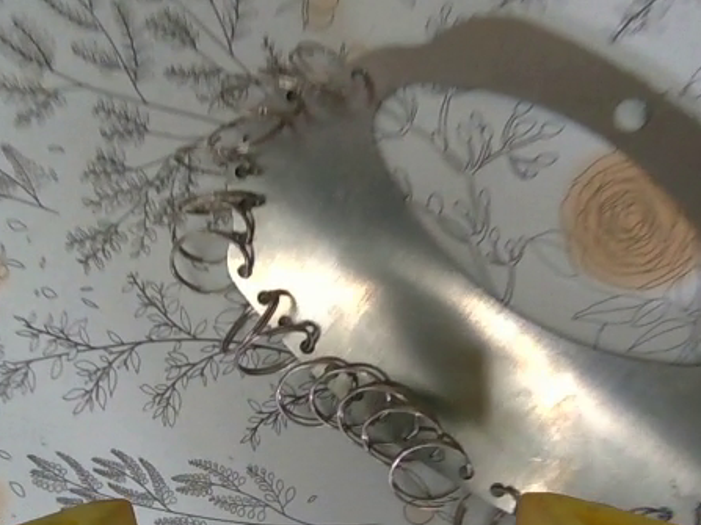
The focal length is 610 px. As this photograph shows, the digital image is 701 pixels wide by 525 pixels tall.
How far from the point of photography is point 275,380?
18.1 cm

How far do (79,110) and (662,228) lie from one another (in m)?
0.173

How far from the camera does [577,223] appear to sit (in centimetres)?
17.3

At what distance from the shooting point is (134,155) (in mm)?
184

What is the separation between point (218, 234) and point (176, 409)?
55 millimetres

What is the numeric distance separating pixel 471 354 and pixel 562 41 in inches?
3.55

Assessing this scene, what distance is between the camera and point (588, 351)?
17.3cm

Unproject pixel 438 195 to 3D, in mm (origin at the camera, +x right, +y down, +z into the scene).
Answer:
(25, -19, 177)

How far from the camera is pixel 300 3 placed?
180 mm

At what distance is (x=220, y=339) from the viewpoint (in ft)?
0.598

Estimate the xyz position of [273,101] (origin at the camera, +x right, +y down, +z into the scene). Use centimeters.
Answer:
(-2.3, -4.7, 18.1)

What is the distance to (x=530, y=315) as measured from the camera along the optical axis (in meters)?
0.174

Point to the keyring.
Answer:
[519,373]

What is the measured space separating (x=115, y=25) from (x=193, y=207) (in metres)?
0.060

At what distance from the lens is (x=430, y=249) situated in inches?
6.96
